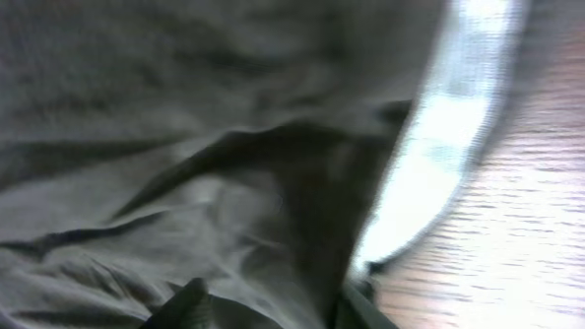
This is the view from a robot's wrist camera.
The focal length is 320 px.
For the fingers to point straight at the pale hem @ x=447, y=148, how much horizontal and vertical travel is needed?
[A] right by 6 cm; up by 4 cm [B] left by 6 cm; down by 4 cm [C] right by 6 cm; down by 4 cm [D] left by 6 cm; up by 4 cm
=> [A] right by 6 cm; up by 4 cm
How far ahead, along the approach direction, is the pale hem @ x=447, y=148 from the gripper fingers?
=> 2 cm
